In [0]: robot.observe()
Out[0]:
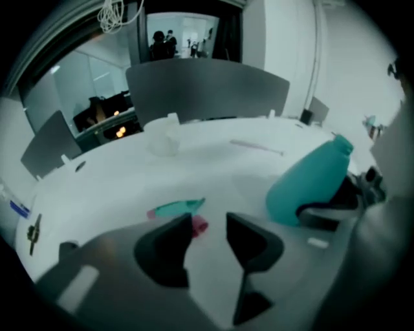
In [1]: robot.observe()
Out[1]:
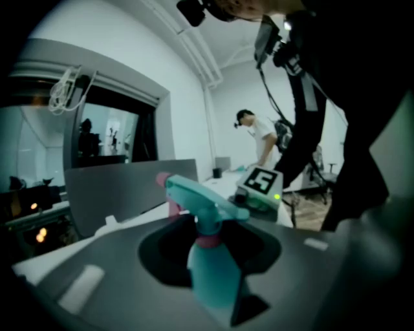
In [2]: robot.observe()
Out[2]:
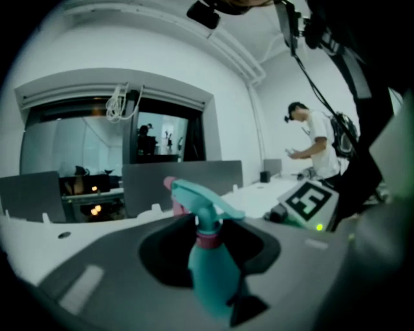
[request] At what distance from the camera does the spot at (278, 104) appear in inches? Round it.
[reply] Roughly 56 inches from the viewpoint.
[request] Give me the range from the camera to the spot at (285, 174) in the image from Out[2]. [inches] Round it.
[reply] Estimated at 50 inches.
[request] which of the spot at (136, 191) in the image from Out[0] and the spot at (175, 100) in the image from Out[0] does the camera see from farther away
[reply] I think the spot at (175, 100) in the image from Out[0].
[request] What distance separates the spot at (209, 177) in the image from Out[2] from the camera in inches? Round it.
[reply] It's roughly 23 inches from the lens.
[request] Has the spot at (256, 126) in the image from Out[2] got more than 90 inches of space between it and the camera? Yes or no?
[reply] No
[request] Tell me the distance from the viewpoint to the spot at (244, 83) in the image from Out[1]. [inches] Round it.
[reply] 66 inches, roughly.
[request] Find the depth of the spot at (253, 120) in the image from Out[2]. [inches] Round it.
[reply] Its depth is about 62 inches.
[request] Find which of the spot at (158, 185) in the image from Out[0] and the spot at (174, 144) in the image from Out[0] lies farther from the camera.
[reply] The spot at (174, 144) in the image from Out[0] is farther.
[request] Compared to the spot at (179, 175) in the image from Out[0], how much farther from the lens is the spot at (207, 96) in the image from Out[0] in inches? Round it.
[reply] The spot at (207, 96) in the image from Out[0] is farther by 6 inches.
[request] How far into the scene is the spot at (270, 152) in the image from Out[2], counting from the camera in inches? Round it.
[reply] About 66 inches from the camera.
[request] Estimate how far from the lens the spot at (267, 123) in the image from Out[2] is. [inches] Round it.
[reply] I'd estimate 66 inches.
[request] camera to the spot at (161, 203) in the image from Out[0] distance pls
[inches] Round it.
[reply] Around 6 inches.
